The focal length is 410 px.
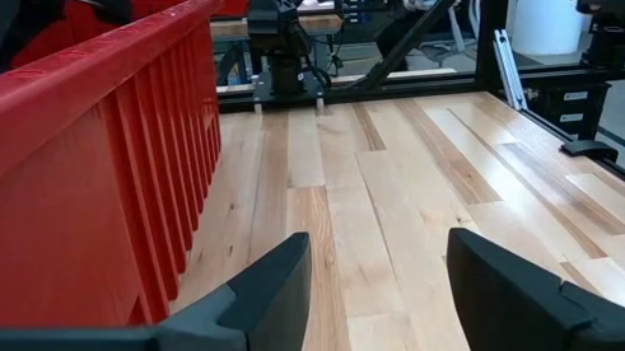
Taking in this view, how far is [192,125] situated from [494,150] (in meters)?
0.371

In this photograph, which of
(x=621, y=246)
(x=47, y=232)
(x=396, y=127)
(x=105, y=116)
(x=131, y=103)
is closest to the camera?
(x=47, y=232)

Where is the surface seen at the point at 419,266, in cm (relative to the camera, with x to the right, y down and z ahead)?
(9.0, 7.6, 33.7)

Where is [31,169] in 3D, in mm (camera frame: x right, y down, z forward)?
(-86, -2, 133)

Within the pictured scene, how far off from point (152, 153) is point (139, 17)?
0.304m

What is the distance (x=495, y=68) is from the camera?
739mm

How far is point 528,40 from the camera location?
338.4 centimetres

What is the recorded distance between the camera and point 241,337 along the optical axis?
0.187 feet

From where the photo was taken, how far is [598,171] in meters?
0.450

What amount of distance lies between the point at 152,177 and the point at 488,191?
0.338 meters

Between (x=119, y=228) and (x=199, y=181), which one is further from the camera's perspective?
(x=199, y=181)

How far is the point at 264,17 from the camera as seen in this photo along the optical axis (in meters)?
0.650

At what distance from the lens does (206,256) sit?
0.378 metres

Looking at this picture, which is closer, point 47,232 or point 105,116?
point 47,232

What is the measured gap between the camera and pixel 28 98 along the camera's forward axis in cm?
11.7

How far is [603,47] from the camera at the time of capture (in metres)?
0.775

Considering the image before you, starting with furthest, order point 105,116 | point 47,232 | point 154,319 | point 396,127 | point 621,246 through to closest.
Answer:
point 396,127
point 621,246
point 154,319
point 105,116
point 47,232

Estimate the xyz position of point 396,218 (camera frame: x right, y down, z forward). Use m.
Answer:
(0.084, 0.042, 0.406)

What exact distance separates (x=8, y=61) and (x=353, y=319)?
38.3cm

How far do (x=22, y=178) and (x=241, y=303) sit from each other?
9.9cm

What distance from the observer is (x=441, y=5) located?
69.2 centimetres

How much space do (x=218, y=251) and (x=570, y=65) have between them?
0.815 meters

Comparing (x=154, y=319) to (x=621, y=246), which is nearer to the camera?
(x=154, y=319)
